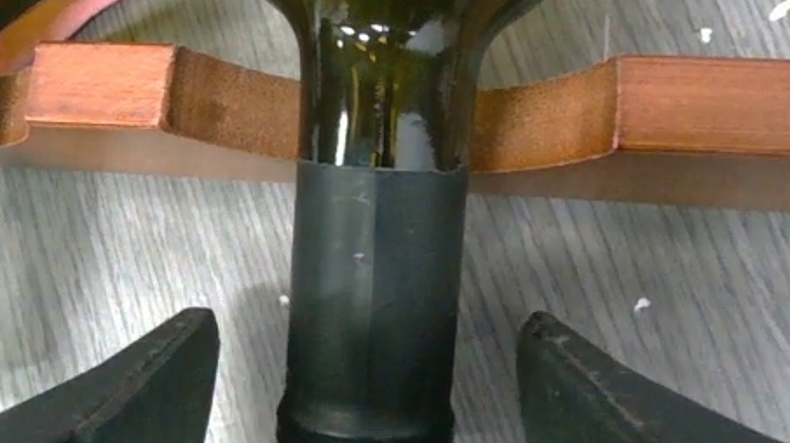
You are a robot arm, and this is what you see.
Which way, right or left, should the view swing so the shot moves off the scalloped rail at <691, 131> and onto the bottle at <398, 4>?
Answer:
Left
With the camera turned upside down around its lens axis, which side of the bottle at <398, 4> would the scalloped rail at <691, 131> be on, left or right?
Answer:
Left
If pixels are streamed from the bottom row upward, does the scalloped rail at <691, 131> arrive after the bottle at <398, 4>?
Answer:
No
